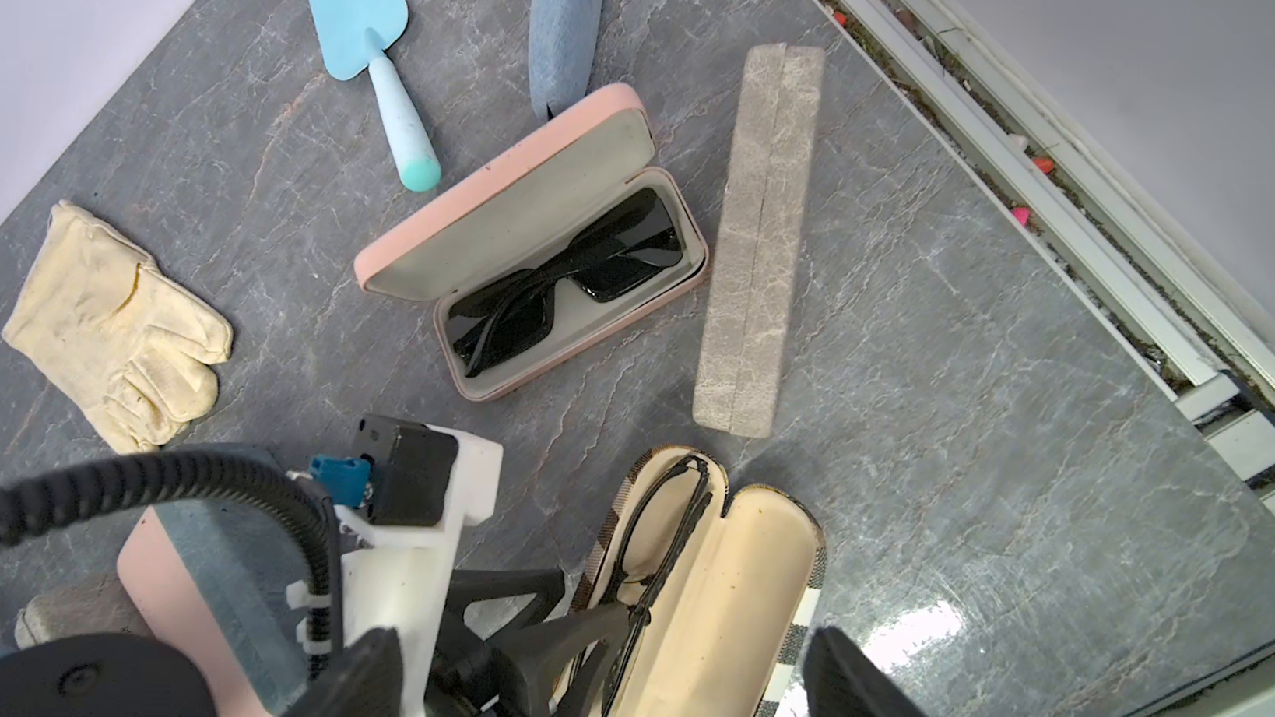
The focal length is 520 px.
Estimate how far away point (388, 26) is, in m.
0.367
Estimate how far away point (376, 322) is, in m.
0.356
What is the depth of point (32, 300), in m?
0.453
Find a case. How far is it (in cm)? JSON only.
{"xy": [539, 194], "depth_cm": 26.2}
